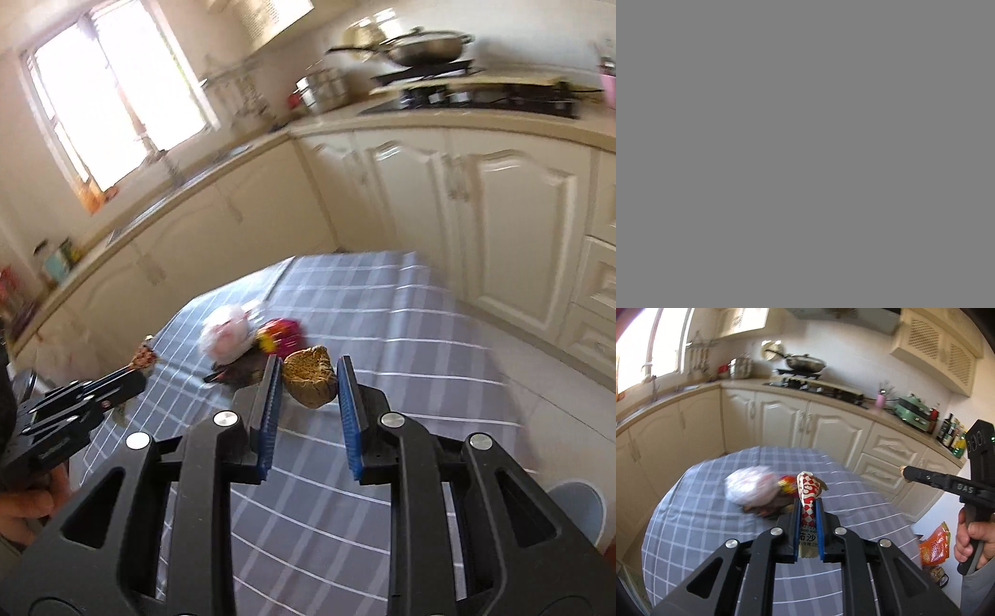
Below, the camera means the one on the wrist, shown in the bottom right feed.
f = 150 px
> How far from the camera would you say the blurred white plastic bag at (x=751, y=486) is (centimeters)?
Roughly 22.2 centimeters.
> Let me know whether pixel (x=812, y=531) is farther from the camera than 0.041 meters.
yep
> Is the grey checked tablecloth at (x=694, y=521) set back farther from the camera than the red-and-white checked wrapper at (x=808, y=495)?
yep
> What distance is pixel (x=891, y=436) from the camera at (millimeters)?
About 763 millimeters from the camera.
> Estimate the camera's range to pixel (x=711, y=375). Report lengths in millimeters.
It's roughly 1203 millimeters from the lens.
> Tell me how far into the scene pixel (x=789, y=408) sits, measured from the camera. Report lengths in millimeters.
Roughly 897 millimeters from the viewpoint.
